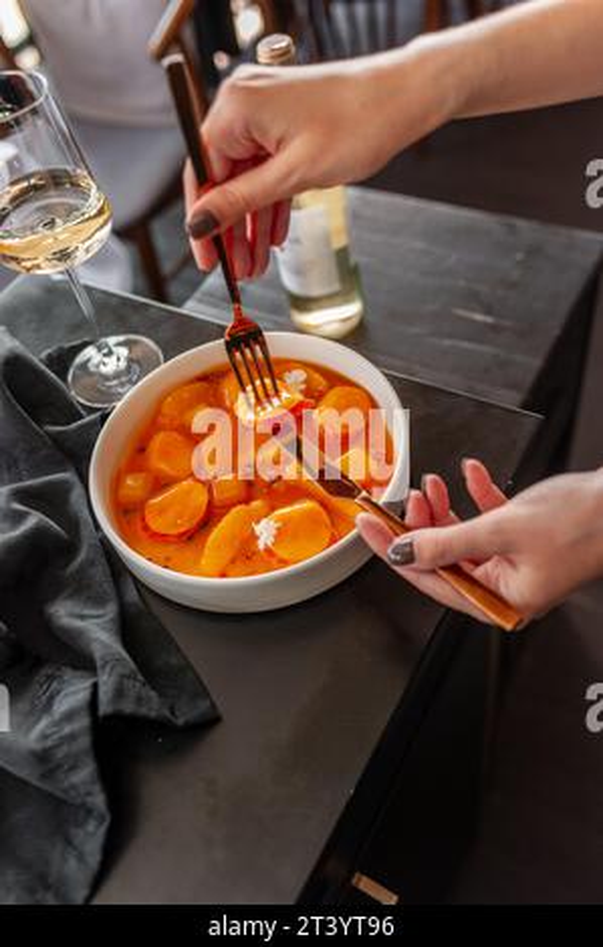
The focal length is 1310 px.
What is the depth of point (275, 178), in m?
0.744
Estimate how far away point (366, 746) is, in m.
0.672
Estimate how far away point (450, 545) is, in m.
0.682
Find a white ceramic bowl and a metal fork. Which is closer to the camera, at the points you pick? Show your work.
White ceramic bowl: pixel (265, 583), depth ≈ 69.4 cm
Metal fork: pixel (243, 327), depth ≈ 78.8 cm
Compare the depths: 69.4 < 78.8
Closer: white ceramic bowl
